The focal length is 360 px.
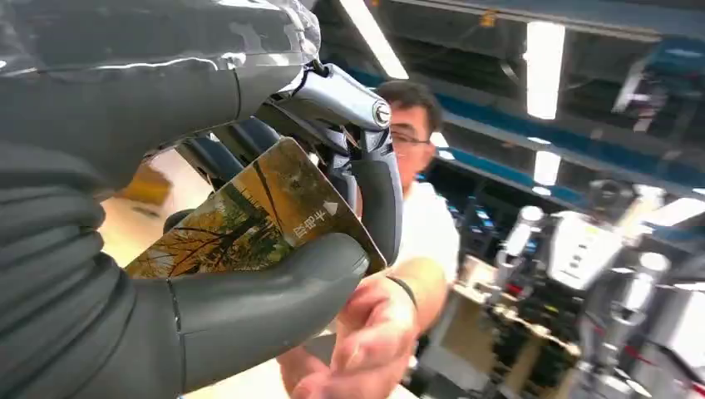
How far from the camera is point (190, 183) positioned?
853 millimetres

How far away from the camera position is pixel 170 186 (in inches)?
34.54
